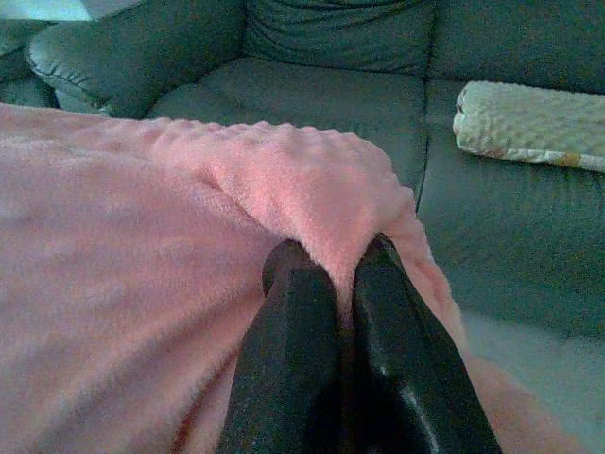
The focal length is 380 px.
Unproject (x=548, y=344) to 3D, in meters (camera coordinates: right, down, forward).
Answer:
(0.528, 0.260, 0.815)

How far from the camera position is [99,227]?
0.10m

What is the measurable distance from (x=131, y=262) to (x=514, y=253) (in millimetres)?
636

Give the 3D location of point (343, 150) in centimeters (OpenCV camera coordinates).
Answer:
(1.4, -2.4, 12.8)

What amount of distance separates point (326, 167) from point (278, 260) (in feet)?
0.11

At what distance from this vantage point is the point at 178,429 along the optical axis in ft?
0.23

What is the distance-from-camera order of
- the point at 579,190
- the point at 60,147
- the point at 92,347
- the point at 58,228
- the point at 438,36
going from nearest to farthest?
1. the point at 92,347
2. the point at 58,228
3. the point at 60,147
4. the point at 579,190
5. the point at 438,36

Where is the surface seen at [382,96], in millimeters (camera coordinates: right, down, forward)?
(173, -276, 830)

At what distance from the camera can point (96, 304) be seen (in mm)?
88

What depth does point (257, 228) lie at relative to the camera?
103 millimetres

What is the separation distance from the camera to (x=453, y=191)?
59.3cm

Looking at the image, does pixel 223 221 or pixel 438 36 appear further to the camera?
pixel 438 36

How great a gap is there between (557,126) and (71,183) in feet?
2.19

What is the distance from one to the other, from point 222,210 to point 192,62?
2.817 feet

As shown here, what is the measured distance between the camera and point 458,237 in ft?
2.03

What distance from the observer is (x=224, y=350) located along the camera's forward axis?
84 mm

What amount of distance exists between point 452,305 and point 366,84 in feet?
2.80

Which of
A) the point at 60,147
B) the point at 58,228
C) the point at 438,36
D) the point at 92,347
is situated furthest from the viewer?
the point at 438,36

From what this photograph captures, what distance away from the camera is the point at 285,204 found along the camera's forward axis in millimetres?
93

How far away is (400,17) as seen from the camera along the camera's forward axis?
0.92 meters

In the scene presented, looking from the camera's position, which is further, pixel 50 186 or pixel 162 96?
pixel 162 96

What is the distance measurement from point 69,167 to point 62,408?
7.1 cm

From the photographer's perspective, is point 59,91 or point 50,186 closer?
point 50,186
